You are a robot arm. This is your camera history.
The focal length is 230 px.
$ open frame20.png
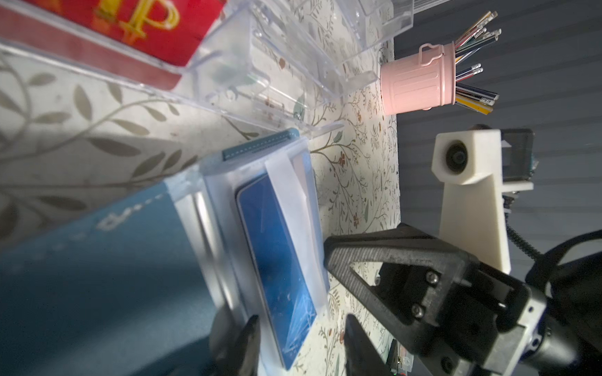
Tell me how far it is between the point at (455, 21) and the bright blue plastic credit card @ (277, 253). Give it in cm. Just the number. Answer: 75.1
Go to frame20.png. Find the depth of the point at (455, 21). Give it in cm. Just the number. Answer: 58.9
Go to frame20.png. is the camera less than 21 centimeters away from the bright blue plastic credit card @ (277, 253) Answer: yes
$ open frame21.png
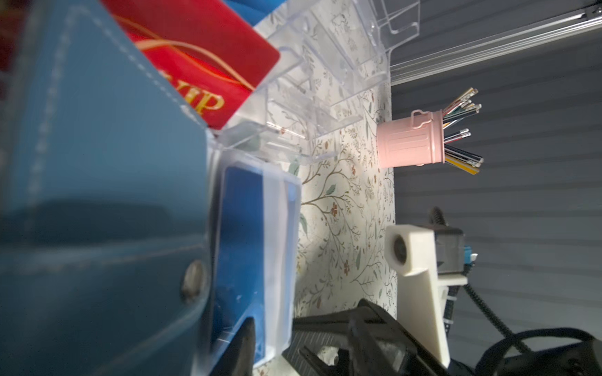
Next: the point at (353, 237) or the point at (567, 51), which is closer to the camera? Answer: point at (353, 237)
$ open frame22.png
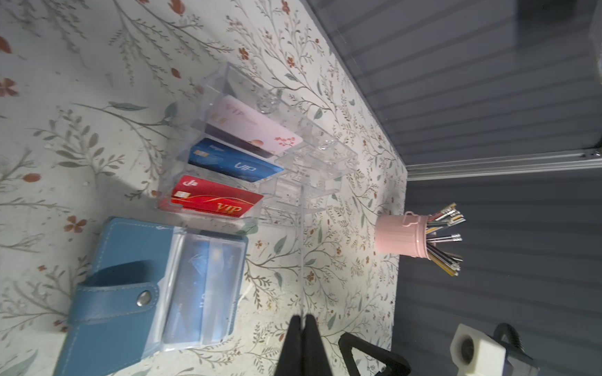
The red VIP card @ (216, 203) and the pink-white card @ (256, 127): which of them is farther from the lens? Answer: red VIP card
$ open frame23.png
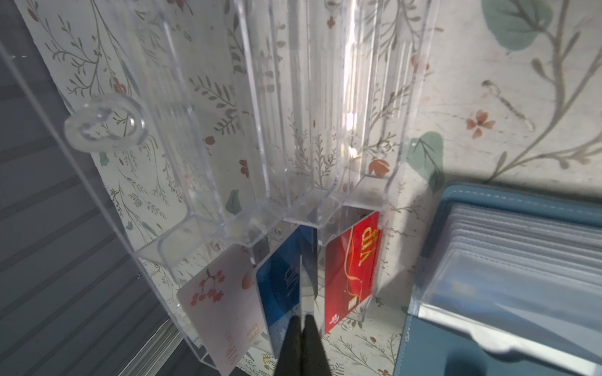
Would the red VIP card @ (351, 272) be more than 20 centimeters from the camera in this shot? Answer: no
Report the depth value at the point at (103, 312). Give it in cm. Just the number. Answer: 41.9
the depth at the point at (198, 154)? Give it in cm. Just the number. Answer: 20.2
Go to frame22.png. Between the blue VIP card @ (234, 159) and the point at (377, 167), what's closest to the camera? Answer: blue VIP card @ (234, 159)
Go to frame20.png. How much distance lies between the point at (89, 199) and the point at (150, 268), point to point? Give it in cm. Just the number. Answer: 2.4
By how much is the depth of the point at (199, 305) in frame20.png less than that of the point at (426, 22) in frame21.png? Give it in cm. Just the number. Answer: 47.3
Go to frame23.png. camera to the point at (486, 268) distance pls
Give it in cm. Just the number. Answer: 10.7
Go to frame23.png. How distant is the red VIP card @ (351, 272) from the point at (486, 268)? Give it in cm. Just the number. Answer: 6.7
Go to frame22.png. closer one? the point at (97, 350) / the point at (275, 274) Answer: point at (97, 350)
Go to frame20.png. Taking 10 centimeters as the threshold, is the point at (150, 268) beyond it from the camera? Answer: no
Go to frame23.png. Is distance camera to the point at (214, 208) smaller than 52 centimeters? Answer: yes
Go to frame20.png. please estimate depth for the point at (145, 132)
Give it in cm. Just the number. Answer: 7.9
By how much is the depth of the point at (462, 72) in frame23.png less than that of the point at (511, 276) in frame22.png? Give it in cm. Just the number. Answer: 47.2
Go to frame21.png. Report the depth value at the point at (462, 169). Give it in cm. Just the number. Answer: 60.5
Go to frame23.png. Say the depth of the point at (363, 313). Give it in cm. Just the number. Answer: 20.7
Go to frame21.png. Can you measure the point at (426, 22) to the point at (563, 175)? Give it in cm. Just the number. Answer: 44.0
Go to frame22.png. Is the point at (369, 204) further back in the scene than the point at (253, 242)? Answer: yes
